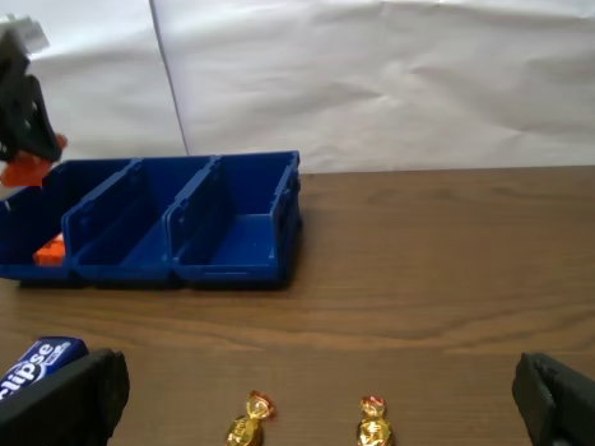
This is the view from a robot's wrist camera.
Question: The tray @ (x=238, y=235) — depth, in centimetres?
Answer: I'd estimate 48.5 centimetres.

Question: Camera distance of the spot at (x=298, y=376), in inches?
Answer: The spot at (x=298, y=376) sits about 12.0 inches away.

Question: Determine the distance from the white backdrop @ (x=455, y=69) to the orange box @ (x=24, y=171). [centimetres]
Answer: It comes to 49.2 centimetres.

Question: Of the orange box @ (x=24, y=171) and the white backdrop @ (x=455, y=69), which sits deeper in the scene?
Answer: The white backdrop sits farther back.

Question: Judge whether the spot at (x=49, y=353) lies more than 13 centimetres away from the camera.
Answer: yes

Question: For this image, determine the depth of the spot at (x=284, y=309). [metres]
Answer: It's 0.371 metres away.

